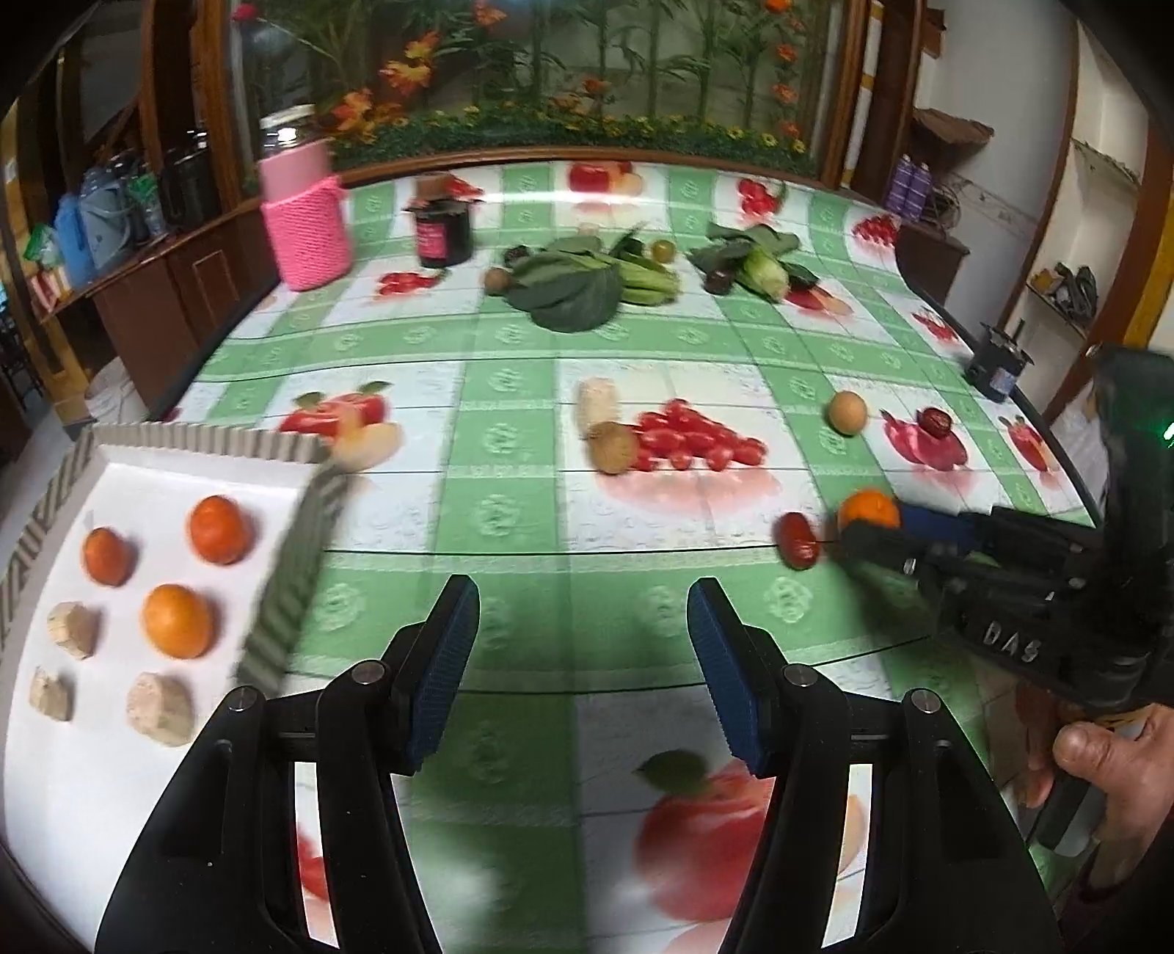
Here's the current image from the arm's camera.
So to get the egg-like fruit @ x=848, y=413 to the dark jar @ x=442, y=230, are we moving it closer to the camera or farther from the camera?
farther
I need the egg-like fruit @ x=848, y=413 at the kiwi. Do I move it left or right in the picture?
left
The egg-like fruit @ x=848, y=413 doesn't move. Which way, right or left, does the pink knitted jar @ x=305, y=213 need to travel in the image to reach it?
right
Does the kiwi measure over 6.2 cm across? (yes/no)
No
